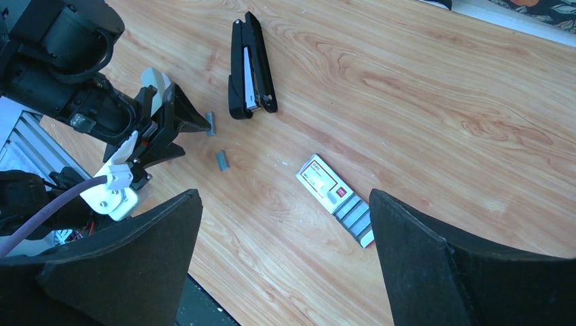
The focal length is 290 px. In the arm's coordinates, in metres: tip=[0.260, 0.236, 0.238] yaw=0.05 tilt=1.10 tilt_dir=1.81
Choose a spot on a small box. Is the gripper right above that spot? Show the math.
Small box: at (344, 205)
Where the gripper would land: (345, 208)
Error right in the picture ≈ -0.001 m
Error up in the picture ≈ 0.004 m
Picture right, in the arm's axes = (cos(yaw), sin(yaw)) = (cos(0.05), sin(0.05)) = (0.999, 0.050)
Picture up, in the arm's axes = (-sin(yaw), cos(yaw)) = (-0.050, 0.999)
Move = error right · picture right + error up · picture up = -0.001 · (0.999, 0.050) + 0.004 · (-0.050, 0.999) = (-0.001, 0.004) m
Target = tip + move = (0.260, 0.236) + (-0.001, 0.004) = (0.259, 0.240) m
Distance to move = √((-0.001)² + 0.004²) = 0.004 m
Lined up (within 0.02 m)? 0.004 < 0.02, so yes
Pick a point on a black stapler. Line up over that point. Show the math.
Black stapler: at (250, 86)
Where the gripper would land: (345, 208)
Error right in the picture ≈ -0.119 m
Error up in the picture ≈ 0.166 m
Picture right, in the arm's axes = (cos(yaw), sin(yaw)) = (cos(0.05), sin(0.05)) = (0.999, 0.050)
Picture up, in the arm's axes = (-sin(yaw), cos(yaw)) = (-0.050, 0.999)
Move = error right · picture right + error up · picture up = -0.119 · (0.999, 0.050) + 0.166 · (-0.050, 0.999) = (-0.127, 0.160) m
Target = tip + move = (0.260, 0.236) + (-0.127, 0.160) = (0.133, 0.396) m
Distance to move = √((-0.127)² + 0.160²) = 0.204 m
Lined up already (within 0.02 m)? 0.204 ≥ 0.02, so no
